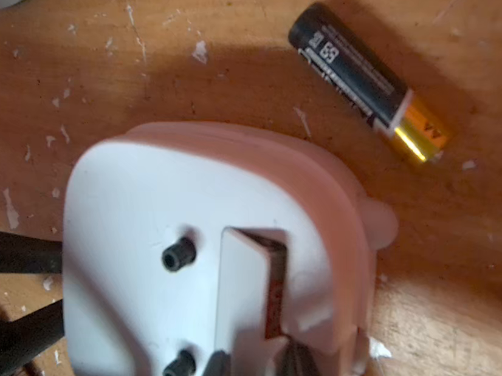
Estimate the actual length of the black-and-gold battery. Use inches. Roughly is fine.
About 2 in
